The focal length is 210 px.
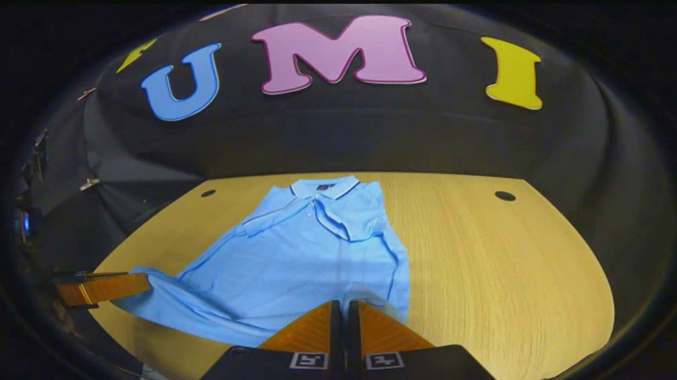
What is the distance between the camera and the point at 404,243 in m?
0.329

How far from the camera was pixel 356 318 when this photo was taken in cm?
10.3

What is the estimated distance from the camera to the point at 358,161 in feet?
1.997

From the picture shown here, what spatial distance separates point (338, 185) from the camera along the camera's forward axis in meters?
0.541

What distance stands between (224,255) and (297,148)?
39.8cm

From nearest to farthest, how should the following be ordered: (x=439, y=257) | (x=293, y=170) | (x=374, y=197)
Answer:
(x=439, y=257) < (x=374, y=197) < (x=293, y=170)

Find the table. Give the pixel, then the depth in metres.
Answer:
[494,267], 0.238 metres

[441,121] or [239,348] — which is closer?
[239,348]

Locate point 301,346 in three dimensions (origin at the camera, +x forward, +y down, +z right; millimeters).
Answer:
(69, 80, -18)

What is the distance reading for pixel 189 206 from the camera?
582mm

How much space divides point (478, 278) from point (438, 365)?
0.260m

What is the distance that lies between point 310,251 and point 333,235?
0.057 metres

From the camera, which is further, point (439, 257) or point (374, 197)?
point (374, 197)

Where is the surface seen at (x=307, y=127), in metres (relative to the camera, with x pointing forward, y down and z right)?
(0.547, -0.199, -0.084)

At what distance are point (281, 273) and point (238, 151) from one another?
0.524 metres

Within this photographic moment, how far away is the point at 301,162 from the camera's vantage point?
64.2 cm

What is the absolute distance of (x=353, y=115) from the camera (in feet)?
1.652

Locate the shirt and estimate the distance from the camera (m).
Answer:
(300, 253), 0.330 m

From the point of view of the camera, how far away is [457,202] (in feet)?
1.407
